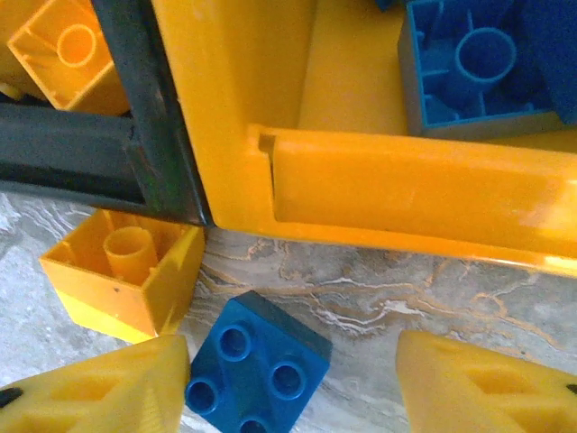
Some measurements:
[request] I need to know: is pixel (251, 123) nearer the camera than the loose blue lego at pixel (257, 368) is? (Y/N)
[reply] Y.
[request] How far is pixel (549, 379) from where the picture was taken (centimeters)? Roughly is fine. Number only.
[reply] 6
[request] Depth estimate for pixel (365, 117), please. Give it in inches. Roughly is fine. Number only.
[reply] 4
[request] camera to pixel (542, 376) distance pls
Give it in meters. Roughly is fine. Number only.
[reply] 0.07
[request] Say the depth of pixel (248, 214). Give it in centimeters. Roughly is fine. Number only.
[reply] 8
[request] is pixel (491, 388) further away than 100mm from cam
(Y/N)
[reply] N.
